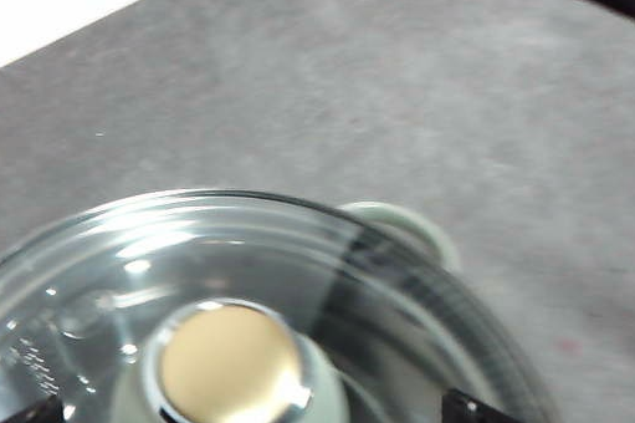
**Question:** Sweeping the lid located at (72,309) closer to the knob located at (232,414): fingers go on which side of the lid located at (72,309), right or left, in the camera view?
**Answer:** Left.

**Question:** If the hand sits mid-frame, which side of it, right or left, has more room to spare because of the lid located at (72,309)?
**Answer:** Right.

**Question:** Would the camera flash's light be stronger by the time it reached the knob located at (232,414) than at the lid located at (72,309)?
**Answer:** Yes.

